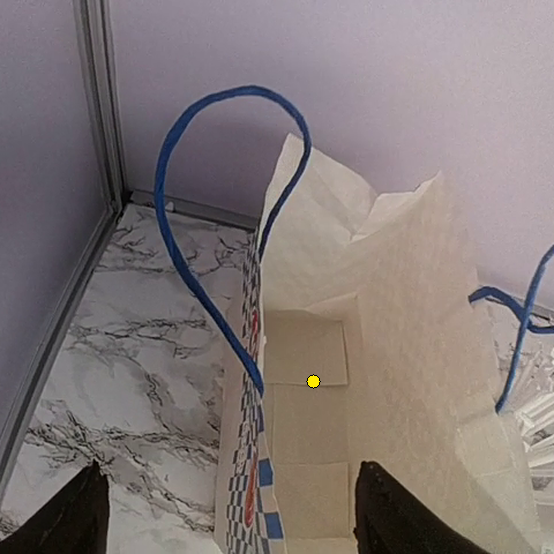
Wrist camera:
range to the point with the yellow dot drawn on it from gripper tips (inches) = 15.1
